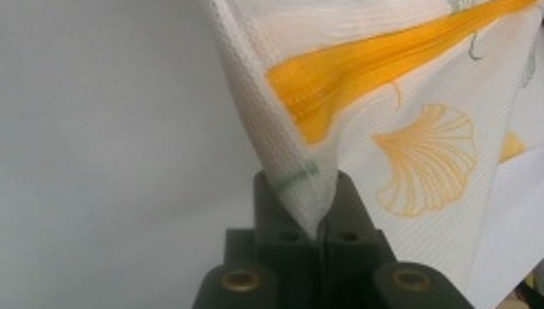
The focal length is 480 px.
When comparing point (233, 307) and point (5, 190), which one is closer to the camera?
point (233, 307)

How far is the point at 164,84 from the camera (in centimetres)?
17.3

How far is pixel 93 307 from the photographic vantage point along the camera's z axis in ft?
0.49

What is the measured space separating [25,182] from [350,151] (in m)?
0.12

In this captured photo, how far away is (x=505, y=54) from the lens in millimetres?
266

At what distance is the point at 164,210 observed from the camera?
6.59 inches

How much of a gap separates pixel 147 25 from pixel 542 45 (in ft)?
0.85

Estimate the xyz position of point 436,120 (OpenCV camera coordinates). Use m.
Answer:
(0.076, -0.016, 0.226)

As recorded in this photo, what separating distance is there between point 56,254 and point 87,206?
0.02 metres

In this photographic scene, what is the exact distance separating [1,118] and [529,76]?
0.949ft

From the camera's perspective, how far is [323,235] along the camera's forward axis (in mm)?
89

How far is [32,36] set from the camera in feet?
0.49

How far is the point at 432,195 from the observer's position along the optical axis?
0.22m

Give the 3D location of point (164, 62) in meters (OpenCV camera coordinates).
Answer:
(-0.039, -0.033, 0.174)

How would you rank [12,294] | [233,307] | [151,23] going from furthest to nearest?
1. [151,23]
2. [12,294]
3. [233,307]

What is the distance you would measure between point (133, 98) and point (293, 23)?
0.213ft

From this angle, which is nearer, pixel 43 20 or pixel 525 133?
pixel 43 20

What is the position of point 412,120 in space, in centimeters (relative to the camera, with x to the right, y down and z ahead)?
(6.3, -1.5, 22.1)

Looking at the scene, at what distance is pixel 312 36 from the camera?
7.24 inches

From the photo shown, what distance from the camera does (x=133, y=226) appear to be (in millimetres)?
160

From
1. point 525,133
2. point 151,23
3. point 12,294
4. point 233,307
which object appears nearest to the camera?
point 233,307

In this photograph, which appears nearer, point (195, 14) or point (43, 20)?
point (43, 20)

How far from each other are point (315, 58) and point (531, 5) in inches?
7.26
